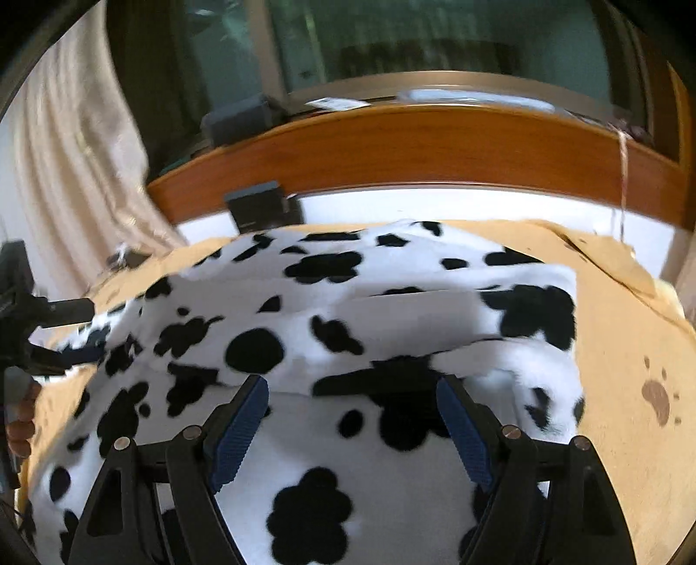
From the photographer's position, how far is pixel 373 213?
1.228 feet

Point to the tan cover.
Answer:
(630,370)

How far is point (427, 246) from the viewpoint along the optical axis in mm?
262

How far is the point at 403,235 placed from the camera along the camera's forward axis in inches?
11.43

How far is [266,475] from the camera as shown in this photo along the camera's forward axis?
123mm

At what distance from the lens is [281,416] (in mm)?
153

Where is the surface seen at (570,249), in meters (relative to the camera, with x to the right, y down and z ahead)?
(0.272, -0.069, 0.246)

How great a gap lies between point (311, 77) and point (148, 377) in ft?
1.662

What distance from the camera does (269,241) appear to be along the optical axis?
330mm

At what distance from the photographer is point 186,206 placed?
438 mm

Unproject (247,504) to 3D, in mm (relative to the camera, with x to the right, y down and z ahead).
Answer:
(-57, 109, 108)

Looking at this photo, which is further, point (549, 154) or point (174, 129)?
point (174, 129)

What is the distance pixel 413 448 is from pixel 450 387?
0.052 m

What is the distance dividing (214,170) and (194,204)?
0.099 m

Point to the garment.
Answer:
(348, 313)

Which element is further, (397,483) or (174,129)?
(174,129)

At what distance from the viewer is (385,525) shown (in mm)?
95

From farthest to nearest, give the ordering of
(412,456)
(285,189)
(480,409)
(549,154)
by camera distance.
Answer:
(285,189) > (549,154) > (412,456) > (480,409)

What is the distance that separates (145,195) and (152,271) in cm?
17.8

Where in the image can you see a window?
(435,39)

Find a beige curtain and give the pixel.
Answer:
[73,152]
